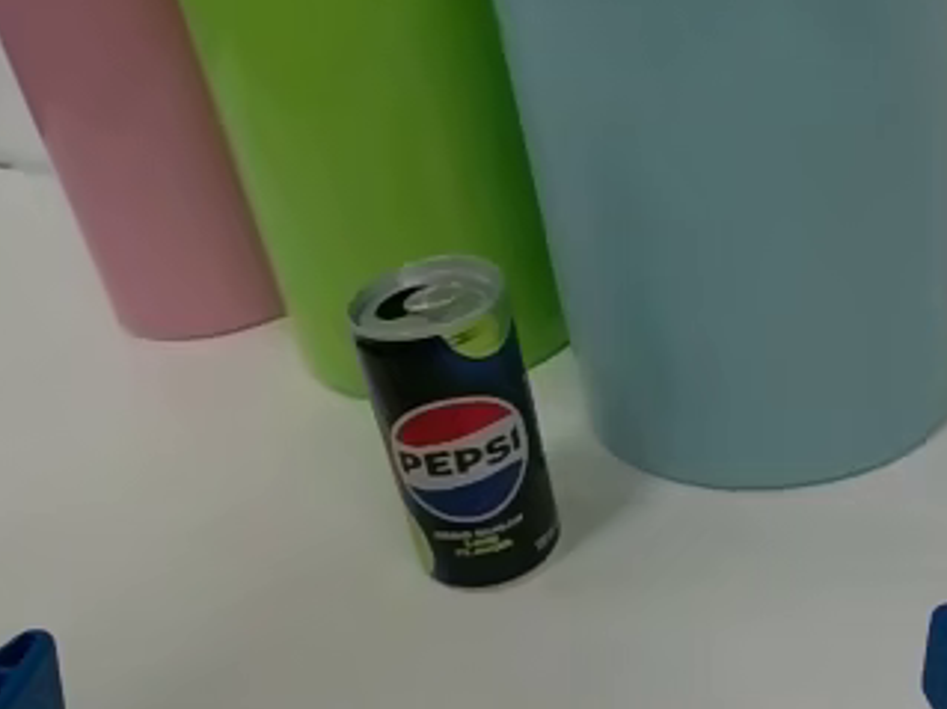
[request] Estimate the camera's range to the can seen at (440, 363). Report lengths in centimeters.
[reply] 36.1 centimeters.
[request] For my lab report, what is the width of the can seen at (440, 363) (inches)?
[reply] 1.9 inches.
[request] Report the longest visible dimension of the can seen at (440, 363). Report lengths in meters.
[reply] 0.113 meters.
